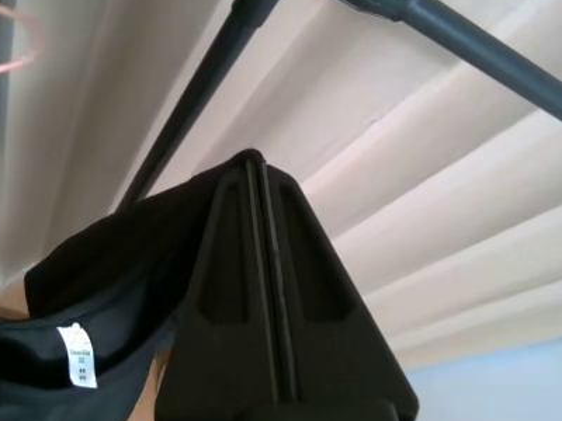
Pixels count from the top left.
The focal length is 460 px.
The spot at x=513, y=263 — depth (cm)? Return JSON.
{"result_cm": 87.1}
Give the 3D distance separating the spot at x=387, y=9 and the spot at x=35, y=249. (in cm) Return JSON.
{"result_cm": 107.5}
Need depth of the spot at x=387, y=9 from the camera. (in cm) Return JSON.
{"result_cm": 25.9}
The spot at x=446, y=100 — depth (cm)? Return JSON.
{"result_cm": 59.3}
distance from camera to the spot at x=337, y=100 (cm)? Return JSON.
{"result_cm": 60.5}
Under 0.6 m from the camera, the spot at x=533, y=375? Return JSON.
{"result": false}
